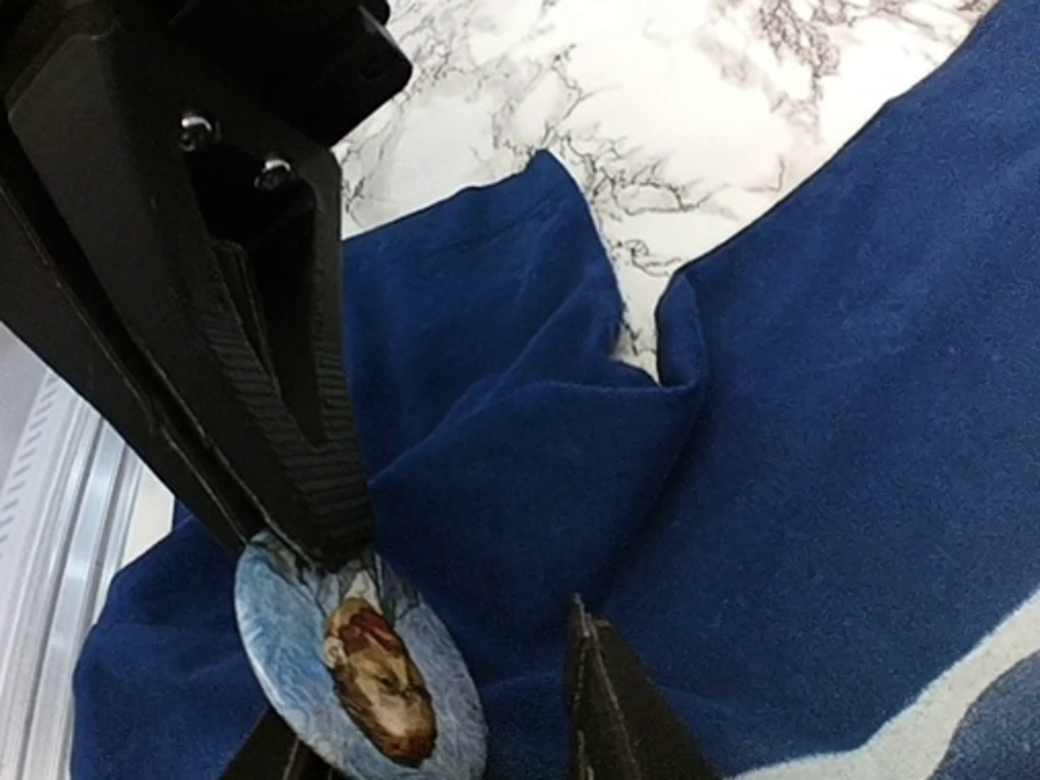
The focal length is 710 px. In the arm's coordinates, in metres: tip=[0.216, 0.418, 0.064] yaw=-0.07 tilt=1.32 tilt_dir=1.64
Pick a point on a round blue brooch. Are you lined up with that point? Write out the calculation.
Round blue brooch: at (362, 682)
Where the gripper would land if it went straight down: (444, 669)
Error right in the picture ≈ -0.001 m
Error up in the picture ≈ -0.007 m
Picture right, in the arm's axes = (cos(yaw), sin(yaw)) = (cos(-0.07), sin(-0.07)) = (0.998, -0.070)
Picture up, in the arm's axes = (-sin(yaw), cos(yaw)) = (0.070, 0.998)
Move = error right * picture right + error up * picture up = -0.001 * (0.998, -0.070) + (-0.007) * (0.070, 0.998) = (-0.001, -0.007) m
Target = tip + move = (0.216, 0.418) + (-0.001, -0.007) = (0.215, 0.411) m
Length of the move = sqrt((-0.001)^2 + (-0.007)^2) = 0.007 m
Lined up (within 0.02 m)? 0.007 < 0.02, so yes
